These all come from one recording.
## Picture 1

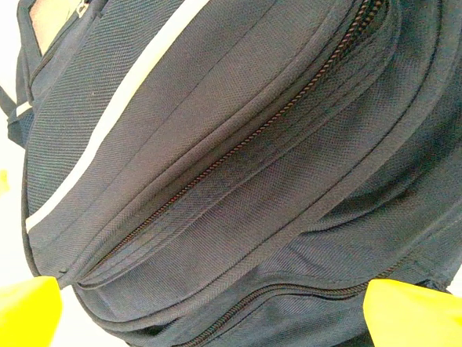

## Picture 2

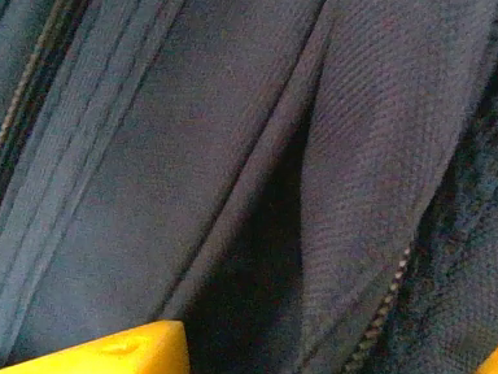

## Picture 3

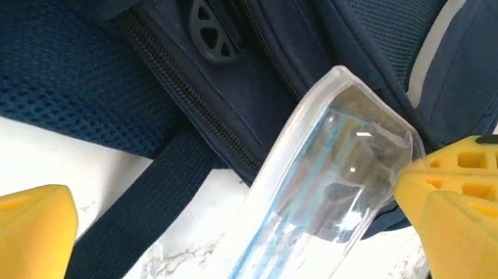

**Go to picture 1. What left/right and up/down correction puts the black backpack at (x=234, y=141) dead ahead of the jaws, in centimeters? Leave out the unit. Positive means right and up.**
(0.7, 3.5)

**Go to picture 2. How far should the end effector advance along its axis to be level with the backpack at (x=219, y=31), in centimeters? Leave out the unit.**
0.9

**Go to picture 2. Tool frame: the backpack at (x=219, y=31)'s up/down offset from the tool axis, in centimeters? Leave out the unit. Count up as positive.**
5.5

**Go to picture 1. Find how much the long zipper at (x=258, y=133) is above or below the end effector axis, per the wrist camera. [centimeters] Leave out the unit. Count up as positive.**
3.8

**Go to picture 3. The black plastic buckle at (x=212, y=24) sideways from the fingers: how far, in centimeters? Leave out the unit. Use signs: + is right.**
-1.4

